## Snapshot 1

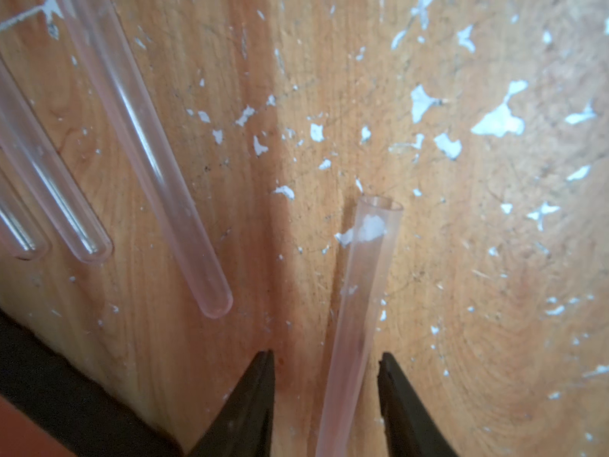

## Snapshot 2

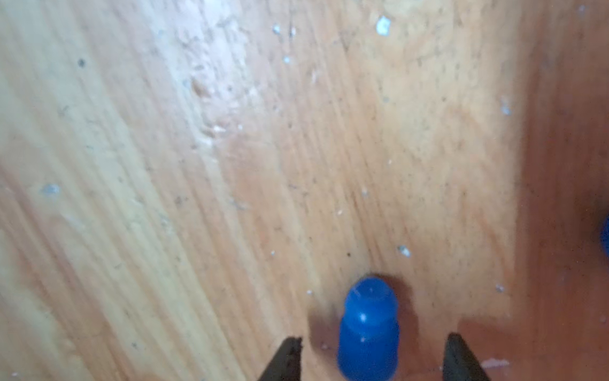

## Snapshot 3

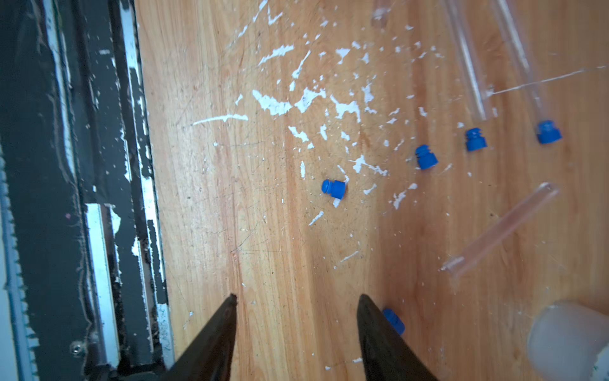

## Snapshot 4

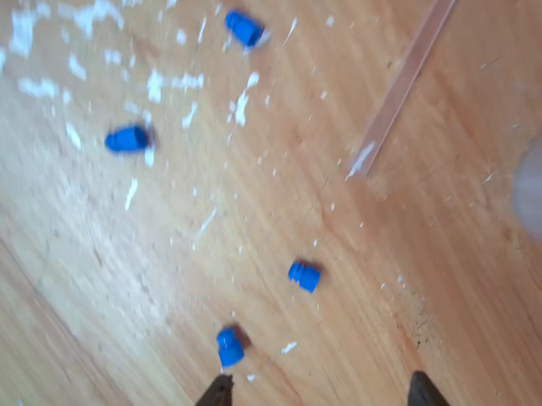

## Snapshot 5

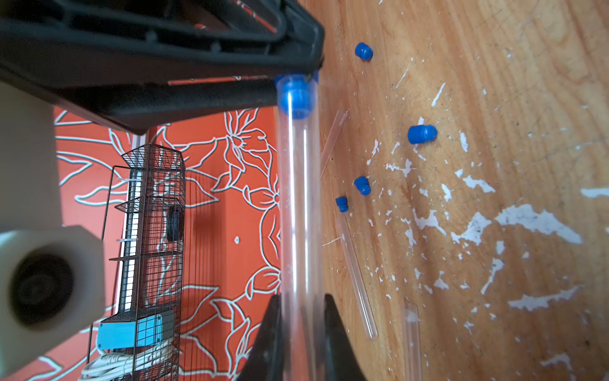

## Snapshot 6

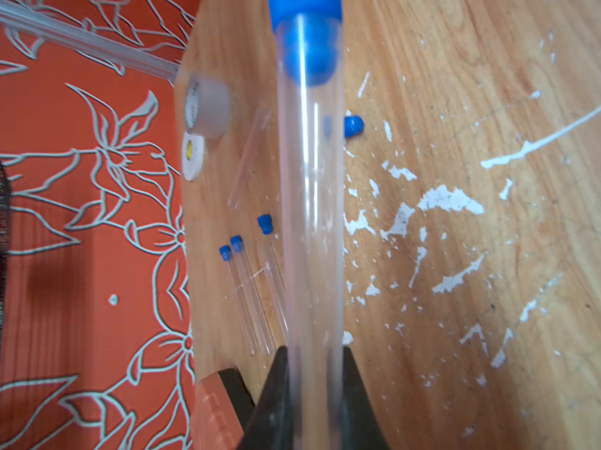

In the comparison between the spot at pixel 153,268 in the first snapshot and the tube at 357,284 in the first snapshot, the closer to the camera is the tube at 357,284 in the first snapshot.
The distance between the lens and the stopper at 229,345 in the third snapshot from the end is 24.5 centimetres.
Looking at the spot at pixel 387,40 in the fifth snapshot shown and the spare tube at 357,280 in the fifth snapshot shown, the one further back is the spare tube at 357,280 in the fifth snapshot shown.
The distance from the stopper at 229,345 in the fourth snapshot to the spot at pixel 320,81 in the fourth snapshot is 18.5 centimetres.
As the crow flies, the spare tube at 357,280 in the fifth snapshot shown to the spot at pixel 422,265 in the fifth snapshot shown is 11.4 centimetres.
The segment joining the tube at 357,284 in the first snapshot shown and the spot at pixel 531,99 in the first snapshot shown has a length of 8.0 centimetres.
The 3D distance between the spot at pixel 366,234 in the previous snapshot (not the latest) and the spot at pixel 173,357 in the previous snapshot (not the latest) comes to 48.4 centimetres.
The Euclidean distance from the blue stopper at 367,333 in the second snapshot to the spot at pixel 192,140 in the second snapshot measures 6.0 centimetres.
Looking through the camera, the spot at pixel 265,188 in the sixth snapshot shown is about 32.2 centimetres away.
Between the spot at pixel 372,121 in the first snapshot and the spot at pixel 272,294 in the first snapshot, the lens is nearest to the spot at pixel 372,121 in the first snapshot.
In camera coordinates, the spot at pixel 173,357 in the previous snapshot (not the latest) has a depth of 44.6 centimetres.
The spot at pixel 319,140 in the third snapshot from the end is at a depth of 24.1 centimetres.
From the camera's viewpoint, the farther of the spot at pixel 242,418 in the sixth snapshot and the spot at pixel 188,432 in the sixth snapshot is the spot at pixel 188,432 in the sixth snapshot.
